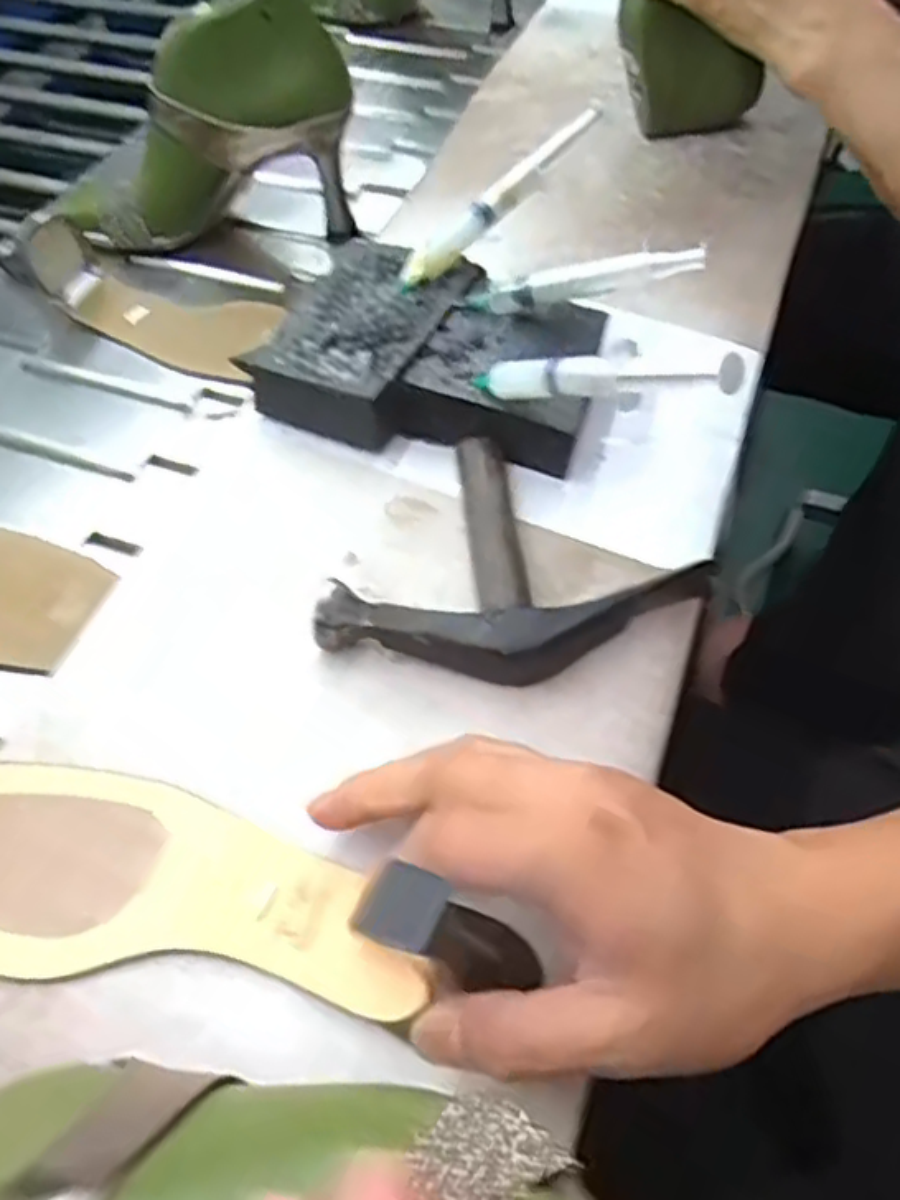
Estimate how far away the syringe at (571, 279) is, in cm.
47.3
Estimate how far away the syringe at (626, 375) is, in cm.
39.8
